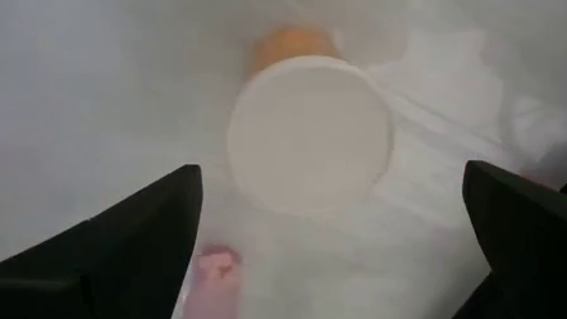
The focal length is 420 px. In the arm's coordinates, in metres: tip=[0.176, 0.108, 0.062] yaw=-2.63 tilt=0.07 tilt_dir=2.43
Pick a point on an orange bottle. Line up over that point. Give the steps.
Orange bottle: at (310, 132)
Spot straight below the gripper: (342, 174)
Offset right in the picture ~ -0.009 m
Offset up in the picture ~ 0.012 m
Picture right, in the arm's axes = (cos(yaw), sin(yaw)) = (cos(-2.63), sin(-2.63)) = (-0.872, -0.490)
Picture up, in the arm's axes = (-sin(yaw), cos(yaw)) = (0.490, -0.872)
Move = offset right * picture right + offset up * picture up = -0.009 * (-0.872, -0.490) + 0.012 * (0.490, -0.872) = (0.014, -0.006) m
Target = tip + move = (0.176, 0.108) + (0.014, -0.006) = (0.190, 0.102) m
Distance to move = sqrt(0.014**2 + (-0.006)**2) = 0.015 m
Lined up to begin with (within 0.02 m)? 0.015 < 0.02, so yes
